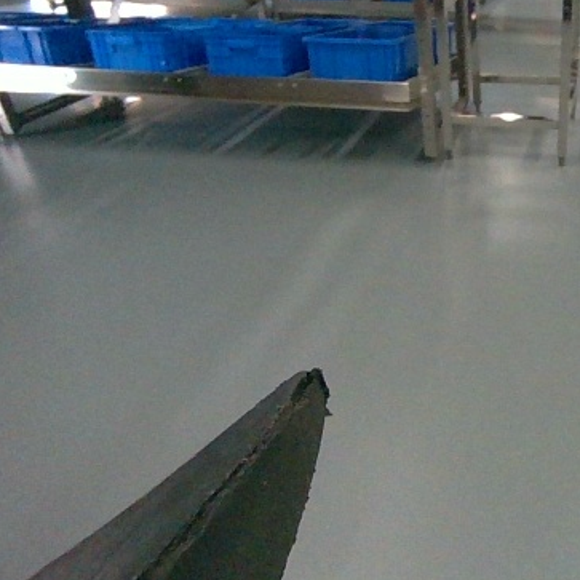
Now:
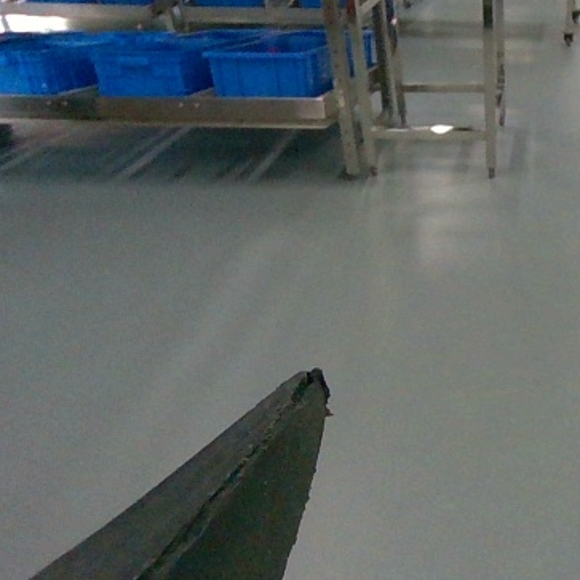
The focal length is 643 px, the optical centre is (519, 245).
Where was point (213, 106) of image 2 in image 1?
[308, 86]
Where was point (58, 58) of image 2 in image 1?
[175, 39]
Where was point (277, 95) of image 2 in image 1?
[366, 79]
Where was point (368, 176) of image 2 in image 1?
[444, 159]
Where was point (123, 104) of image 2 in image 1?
[228, 83]
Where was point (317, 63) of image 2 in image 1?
[404, 50]
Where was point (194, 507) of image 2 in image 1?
on the gripper
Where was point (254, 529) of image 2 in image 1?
on the gripper
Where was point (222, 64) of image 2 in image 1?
[319, 48]
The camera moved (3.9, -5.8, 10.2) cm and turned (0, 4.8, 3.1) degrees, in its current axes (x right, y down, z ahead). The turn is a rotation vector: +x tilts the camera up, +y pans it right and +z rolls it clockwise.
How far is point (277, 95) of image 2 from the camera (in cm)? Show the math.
Match in image 1: (366, 79)
Lens distortion: small
Corrected for the turn = (366, 79) rotated by (0, -4.8, -3.1) degrees = (299, 85)
Parallax in x = 299 - 277 = 22 px
Pixels from centre = 299 - 519 = -220 px
Depth = (focal length * move right - pixels from centre * move ahead) / parallax = (643 * 3.9 - (-220) * 10.2) / 22 = (2507.7 - (-2244)) / 22 = 4751.7 / 22 = 216.0 cm
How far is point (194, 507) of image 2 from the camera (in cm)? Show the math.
Match in image 1: it moves with the camera, so can't triangulate
Depth: about 6.8 cm
